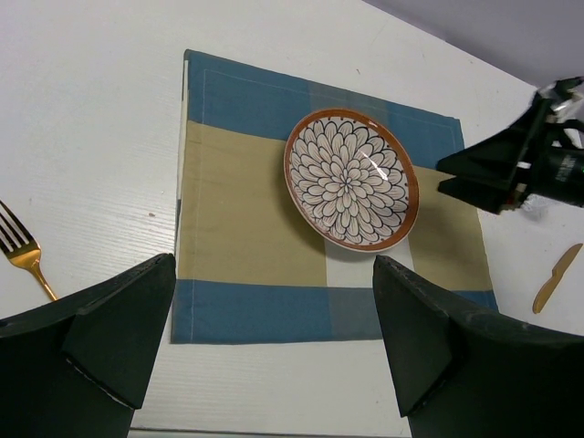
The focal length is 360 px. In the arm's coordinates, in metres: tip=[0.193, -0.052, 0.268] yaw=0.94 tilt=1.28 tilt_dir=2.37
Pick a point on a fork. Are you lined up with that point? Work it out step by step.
Fork: at (21, 248)
Going straight down, the gripper lands at: (180, 319)
Gap right in the image ≈ -0.154 m
Gap up in the image ≈ 0.058 m
Image right, in the arm's axes = (cos(yaw), sin(yaw)) = (cos(0.94), sin(0.94)) = (0.590, 0.808)
Image up, in the arm's axes = (-sin(yaw), cos(yaw)) = (-0.808, 0.590)
Move = gap right × image right + gap up × image up = -0.154 × (0.590, 0.808) + 0.058 × (-0.808, 0.590) = (-0.138, -0.090) m
Goal = tip + move = (0.193, -0.052) + (-0.138, -0.090) = (0.055, -0.142) m
Distance to move = √((-0.138)² + (-0.090)²) = 0.165 m
Lined up (within 0.02 m)? 0.165 ≥ 0.02, so no
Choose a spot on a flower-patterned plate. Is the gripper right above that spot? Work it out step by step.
Flower-patterned plate: at (351, 182)
Going straight down, the gripper lands at: (180, 319)
Gap right in the image ≈ 0.212 m
Gap up in the image ≈ 0.195 m
Image right, in the arm's axes = (cos(yaw), sin(yaw)) = (cos(0.94), sin(0.94)) = (0.590, 0.808)
Image up, in the arm's axes = (-sin(yaw), cos(yaw)) = (-0.808, 0.590)
Move = gap right × image right + gap up × image up = 0.212 × (0.590, 0.808) + 0.195 × (-0.808, 0.590) = (-0.032, 0.286) m
Goal = tip + move = (0.193, -0.052) + (-0.032, 0.286) = (0.161, 0.234) m
Distance to move = √((-0.032)² + 0.286²) = 0.288 m
Lined up (within 0.02 m)? 0.288 ≥ 0.02, so no
